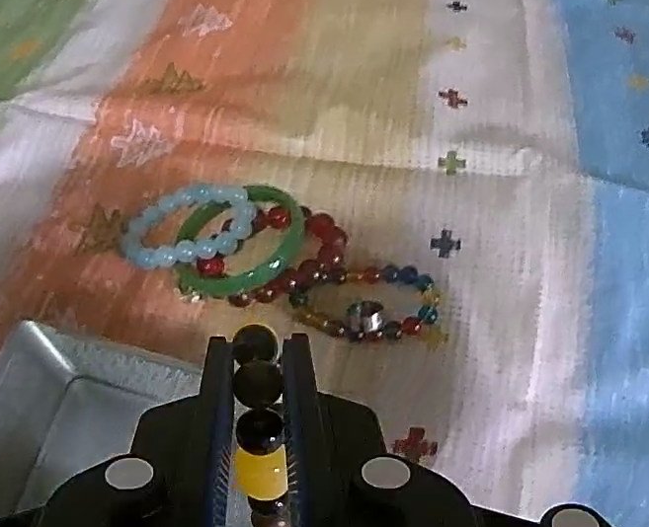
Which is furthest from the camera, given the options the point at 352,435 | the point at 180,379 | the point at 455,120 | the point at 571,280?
the point at 455,120

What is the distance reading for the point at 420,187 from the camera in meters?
0.340

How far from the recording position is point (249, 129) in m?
0.369

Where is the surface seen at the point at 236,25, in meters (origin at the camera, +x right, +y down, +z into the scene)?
(-0.064, -0.179, 0.429)

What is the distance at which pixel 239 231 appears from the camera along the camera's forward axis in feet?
1.042

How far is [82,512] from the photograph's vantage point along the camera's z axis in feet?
0.235

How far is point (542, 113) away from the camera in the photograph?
0.373 meters

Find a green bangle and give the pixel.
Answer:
[245,241]

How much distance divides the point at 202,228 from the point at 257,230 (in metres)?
0.032

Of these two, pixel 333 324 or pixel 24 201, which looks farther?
pixel 24 201

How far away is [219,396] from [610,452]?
231mm

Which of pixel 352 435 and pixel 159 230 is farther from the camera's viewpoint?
pixel 159 230

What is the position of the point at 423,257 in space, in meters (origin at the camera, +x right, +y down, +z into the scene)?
(0.052, -0.003, 0.317)

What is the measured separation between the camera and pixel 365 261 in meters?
0.320

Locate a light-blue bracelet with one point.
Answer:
(181,226)

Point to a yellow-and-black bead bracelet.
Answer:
(262, 458)

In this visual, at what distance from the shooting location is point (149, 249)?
0.321m

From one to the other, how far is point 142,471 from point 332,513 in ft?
0.088

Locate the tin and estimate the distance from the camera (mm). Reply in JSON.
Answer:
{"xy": [62, 409], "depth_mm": 266}

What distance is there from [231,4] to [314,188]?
199mm

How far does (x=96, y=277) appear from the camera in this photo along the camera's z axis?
314 millimetres
